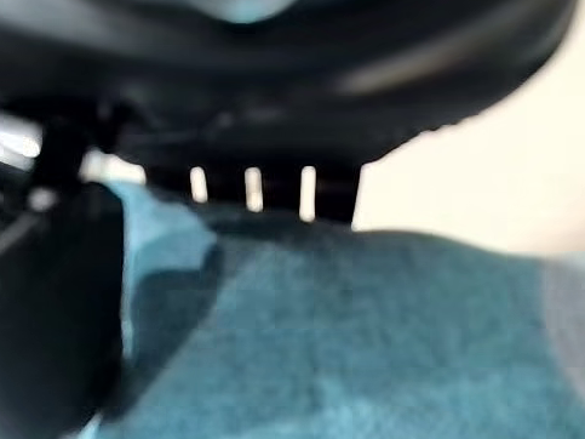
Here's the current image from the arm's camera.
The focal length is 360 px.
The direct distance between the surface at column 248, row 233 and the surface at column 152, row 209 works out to 3.0 centimeters.
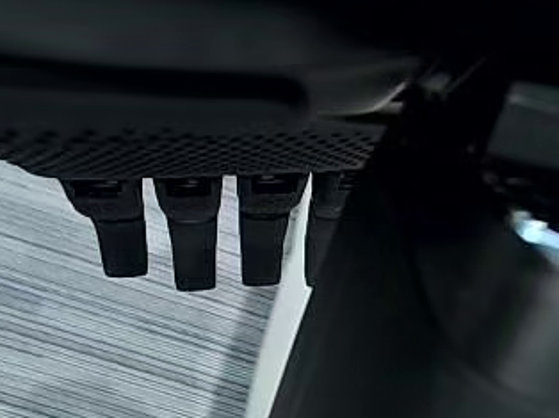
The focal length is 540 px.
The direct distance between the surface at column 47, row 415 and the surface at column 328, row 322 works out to 60.4 centimeters.
